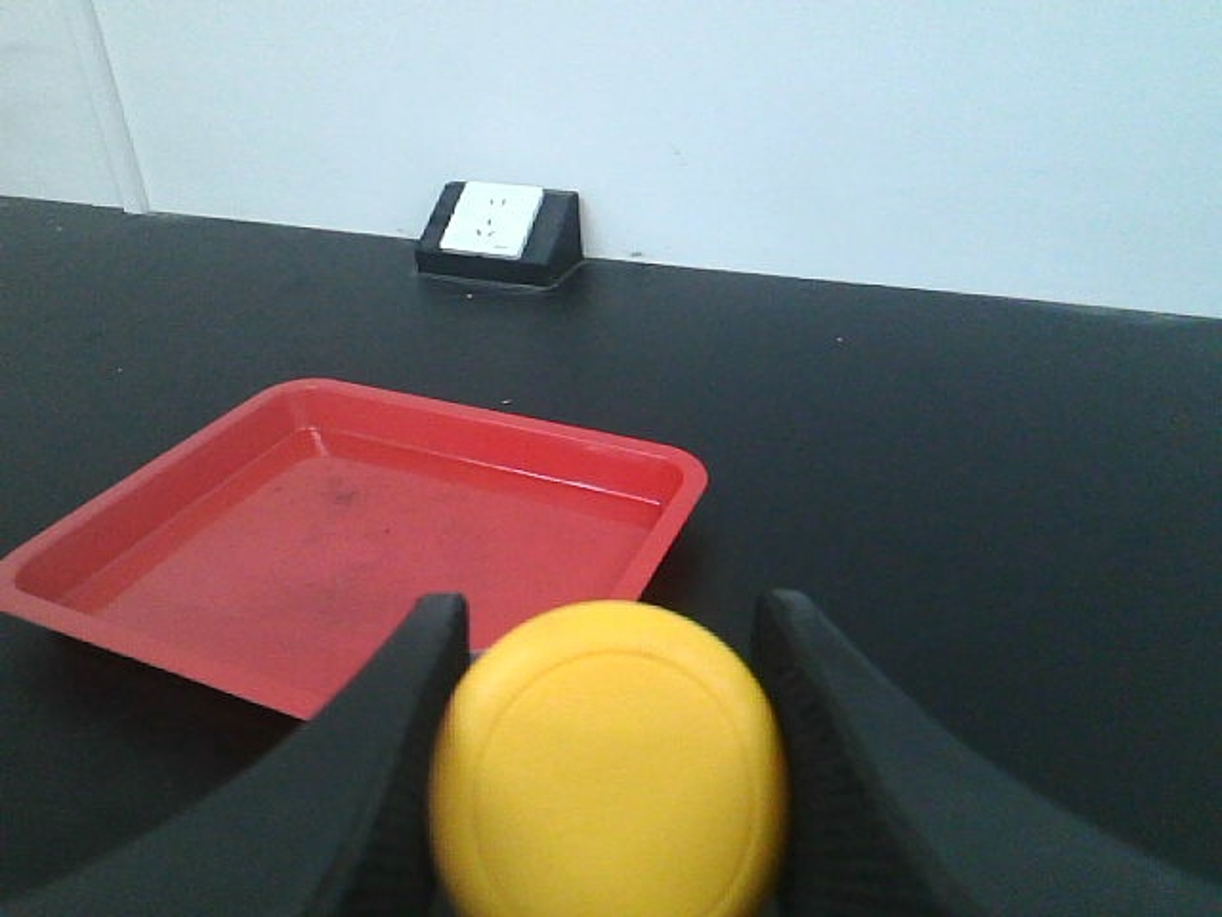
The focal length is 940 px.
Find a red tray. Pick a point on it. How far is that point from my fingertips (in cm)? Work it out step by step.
Where the fingertips would meet: pixel (608, 663), depth: about 12.0 cm
Red tray: pixel (252, 564), depth: about 55.2 cm
Forward = object depth - fingertip depth = 55.2 - 12.0 = 43.2 cm
Right of the fingertips: about -20.6 cm
Down from the fingertips: about 4.9 cm
Straight-line distance = sqrt(forward^2 + right^2 + down^2) = sqrt(43.2^2 + (-20.6)^2 + 4.9^2) = 48.1 cm
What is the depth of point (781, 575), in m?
0.532
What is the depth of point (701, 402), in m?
0.712
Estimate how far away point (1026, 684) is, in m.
0.458
